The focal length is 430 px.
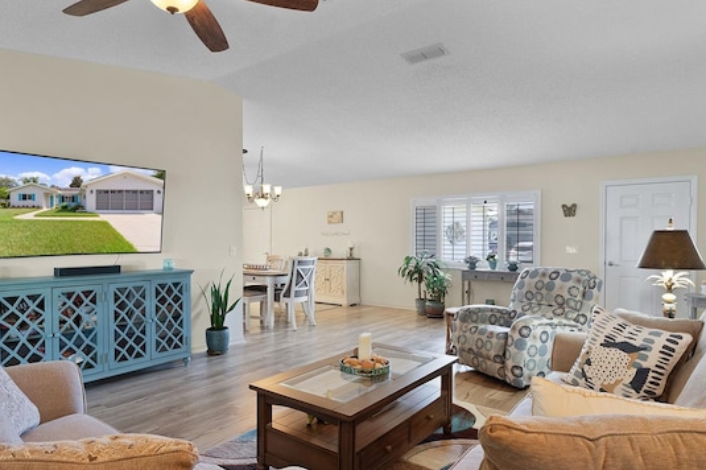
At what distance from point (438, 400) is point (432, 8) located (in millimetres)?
2591

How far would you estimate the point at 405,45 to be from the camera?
142 inches

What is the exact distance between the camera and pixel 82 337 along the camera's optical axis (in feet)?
10.8

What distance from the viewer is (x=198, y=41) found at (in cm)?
344

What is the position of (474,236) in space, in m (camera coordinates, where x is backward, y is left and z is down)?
(-7.21, -1.97, 0.04)

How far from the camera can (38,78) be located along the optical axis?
3.39 meters

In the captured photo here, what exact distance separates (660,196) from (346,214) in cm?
494

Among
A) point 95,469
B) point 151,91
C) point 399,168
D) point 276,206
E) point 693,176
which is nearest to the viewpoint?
point 95,469

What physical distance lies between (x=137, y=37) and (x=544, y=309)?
410cm

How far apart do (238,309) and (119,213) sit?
1.61m

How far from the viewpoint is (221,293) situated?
458 centimetres

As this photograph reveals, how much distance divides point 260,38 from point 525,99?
2.76m

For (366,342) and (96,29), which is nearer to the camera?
(366,342)

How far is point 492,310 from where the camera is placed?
4104 millimetres

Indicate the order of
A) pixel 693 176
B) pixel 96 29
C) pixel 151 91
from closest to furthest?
pixel 96 29, pixel 151 91, pixel 693 176

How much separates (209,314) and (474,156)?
428 centimetres

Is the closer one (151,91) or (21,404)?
(21,404)

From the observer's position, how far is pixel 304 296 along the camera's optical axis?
5.99 meters

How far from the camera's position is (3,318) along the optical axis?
290 cm

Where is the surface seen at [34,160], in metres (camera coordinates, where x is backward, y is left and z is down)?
(-3.32, 2.51, -0.59)

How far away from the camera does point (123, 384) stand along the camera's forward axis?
345 centimetres

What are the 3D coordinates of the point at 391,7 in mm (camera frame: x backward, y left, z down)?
(-3045, -255, -1550)

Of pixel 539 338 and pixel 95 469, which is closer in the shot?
pixel 95 469
